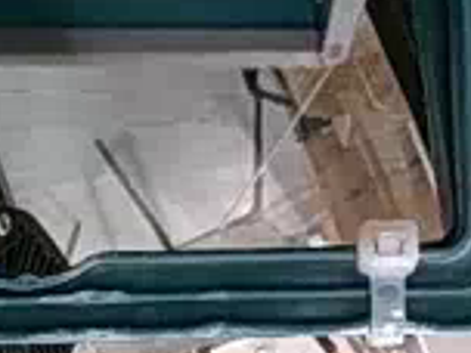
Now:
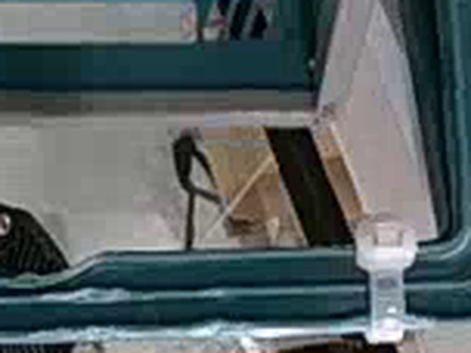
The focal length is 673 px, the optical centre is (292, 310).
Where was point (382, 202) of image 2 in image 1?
out of view
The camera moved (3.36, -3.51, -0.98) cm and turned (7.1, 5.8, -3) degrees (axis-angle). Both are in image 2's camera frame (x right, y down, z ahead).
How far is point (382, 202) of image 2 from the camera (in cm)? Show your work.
Match in image 1: out of view, so can't triangulate
Estimated depth ≈ 59.5 cm
